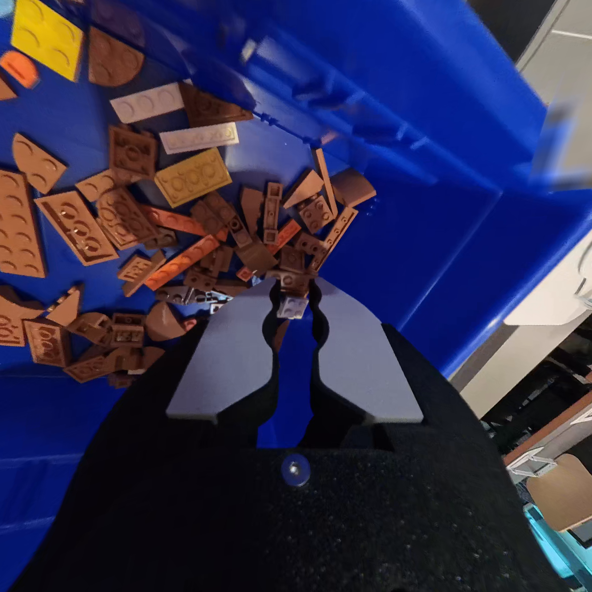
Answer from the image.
depth at pixel column 530, row 212: 78 mm.
pixel column 444, row 344 camera range: 96 mm.
pixel column 270, row 103 distance from pixel column 444, row 344: 110 mm.
Distance (pixel column 530, row 212, pixel column 516, row 274): 20 mm.
